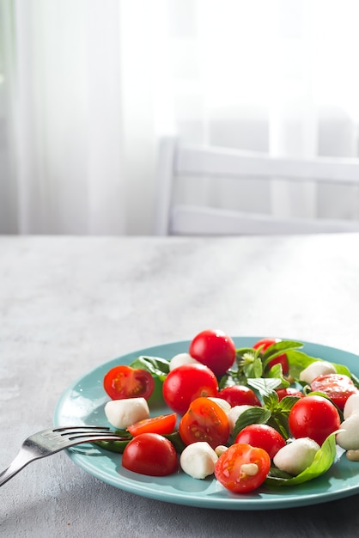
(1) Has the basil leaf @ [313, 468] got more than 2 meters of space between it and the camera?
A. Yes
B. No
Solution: B. No
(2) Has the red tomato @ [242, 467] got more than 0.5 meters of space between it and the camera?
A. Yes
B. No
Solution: A. Yes
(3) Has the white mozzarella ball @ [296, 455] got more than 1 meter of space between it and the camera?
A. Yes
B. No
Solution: B. No
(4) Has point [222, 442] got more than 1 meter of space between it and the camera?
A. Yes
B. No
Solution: B. No
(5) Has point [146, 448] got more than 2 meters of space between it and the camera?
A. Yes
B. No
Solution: B. No
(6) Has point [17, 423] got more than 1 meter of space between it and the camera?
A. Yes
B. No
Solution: B. No
